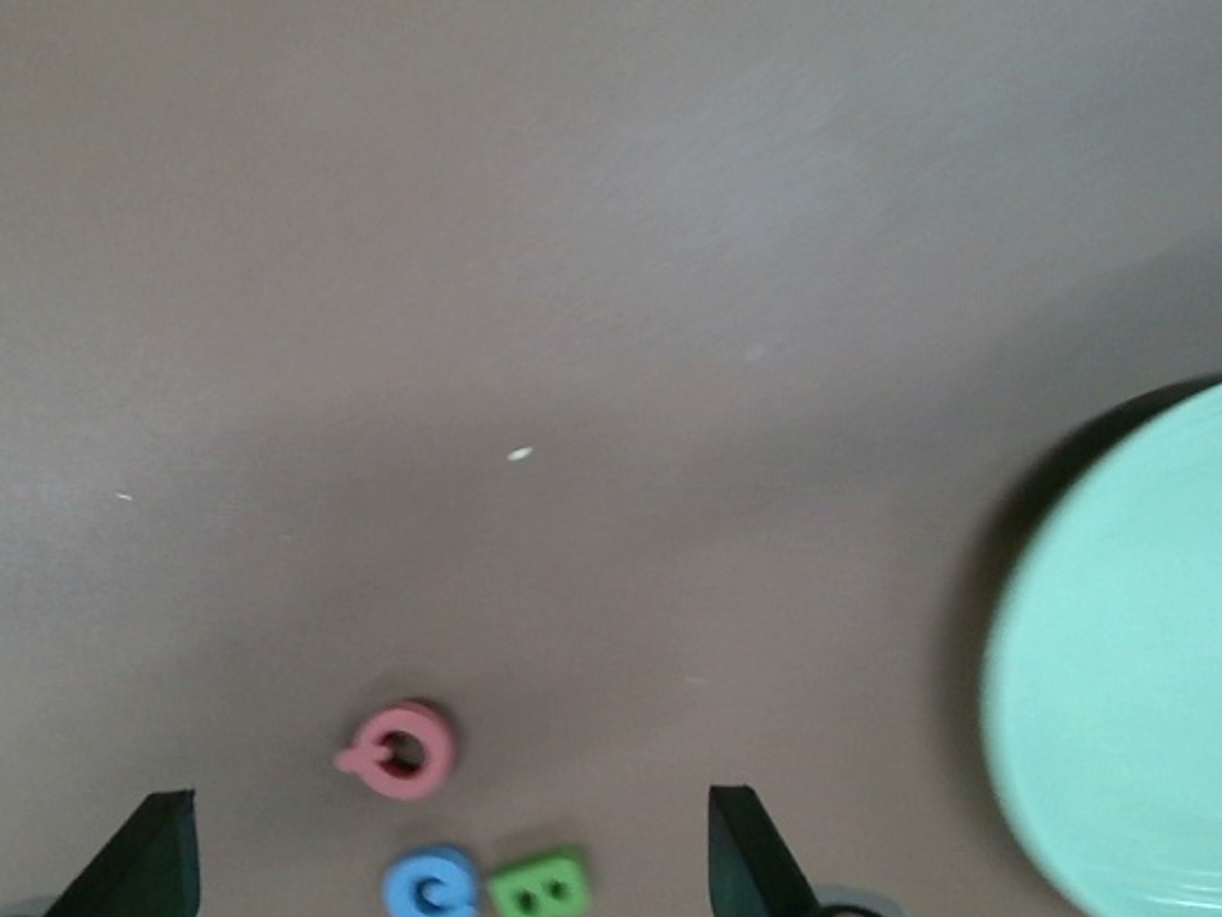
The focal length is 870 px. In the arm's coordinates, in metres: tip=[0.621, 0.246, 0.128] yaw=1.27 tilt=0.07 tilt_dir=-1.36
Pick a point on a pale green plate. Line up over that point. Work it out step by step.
Pale green plate: pixel (1122, 662)
Going straight down, the gripper lands at: (497, 608)
Offset right in the picture ≈ 0.204 m
Offset up in the picture ≈ -0.017 m
Picture right, in the arm's axes = (cos(yaw), sin(yaw)) = (cos(1.27), sin(1.27)) = (0.296, 0.955)
Picture up, in the arm's axes = (-sin(yaw), cos(yaw)) = (-0.955, 0.296)
Move = offset right × picture right + offset up × picture up = 0.204 × (0.296, 0.955) + (-0.017) × (-0.955, 0.296) = (0.077, 0.190) m
Goal = tip + move = (0.621, 0.246) + (0.077, 0.190) = (0.698, 0.436) m
Length of the move = √(0.077² + 0.190²) = 0.205 m
Lined up before the move (within 0.02 m)? 0.205 ≥ 0.02, so no
